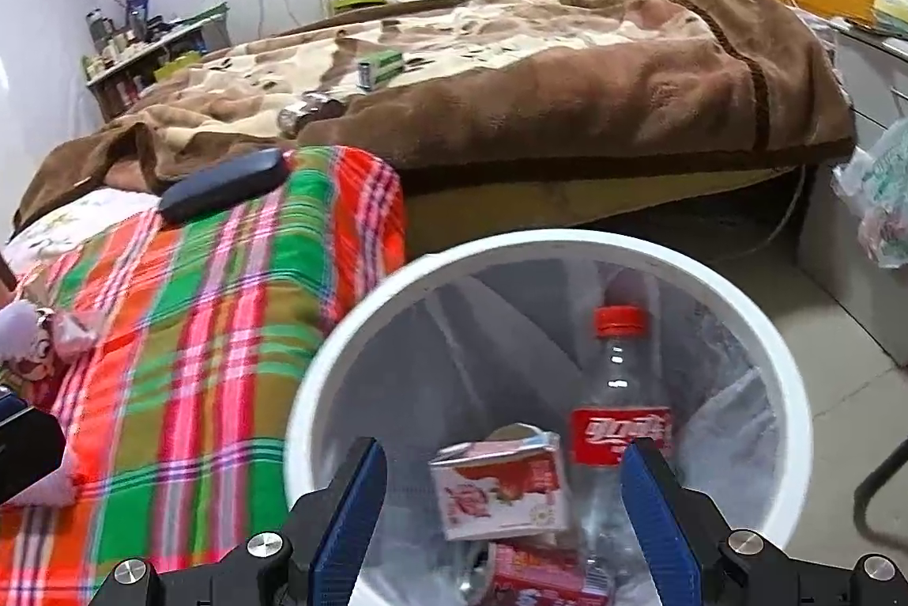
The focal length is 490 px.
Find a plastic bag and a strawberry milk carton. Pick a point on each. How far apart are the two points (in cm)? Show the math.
Plastic bag: pixel (902, 198), depth ≈ 56.5 cm
Strawberry milk carton: pixel (499, 492), depth ≈ 26.0 cm
Gap in the image plane ≈ 72.1 cm
Depth gap = 56.5 − 26.0 = 30.5 cm
Straight-line distance = √(gap in the image plane² + depth gap²) = √(72.1² + 30.5²) = 78.3 cm
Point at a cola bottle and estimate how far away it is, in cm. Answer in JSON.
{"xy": [618, 413], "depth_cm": 25.7}
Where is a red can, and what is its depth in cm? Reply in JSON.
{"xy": [543, 591], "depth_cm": 24.6}
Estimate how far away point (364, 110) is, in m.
0.650
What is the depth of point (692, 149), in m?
0.704
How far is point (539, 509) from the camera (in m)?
0.256
